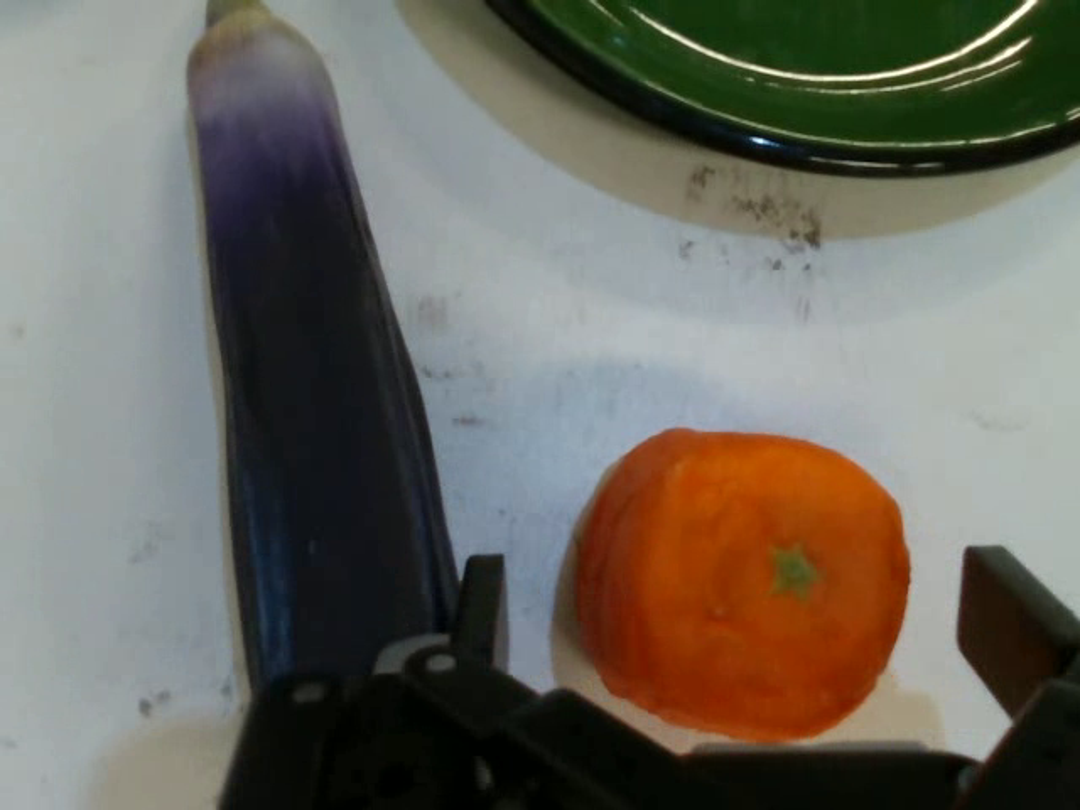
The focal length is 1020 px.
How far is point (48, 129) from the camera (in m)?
0.233
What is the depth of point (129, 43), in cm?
23.8
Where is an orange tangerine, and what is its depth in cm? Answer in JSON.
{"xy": [743, 583], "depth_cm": 17.8}
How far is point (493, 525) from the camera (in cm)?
22.5
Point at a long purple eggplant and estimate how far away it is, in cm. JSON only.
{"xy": [313, 439], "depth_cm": 18.2}
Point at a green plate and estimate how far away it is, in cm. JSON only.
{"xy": [812, 83], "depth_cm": 24.6}
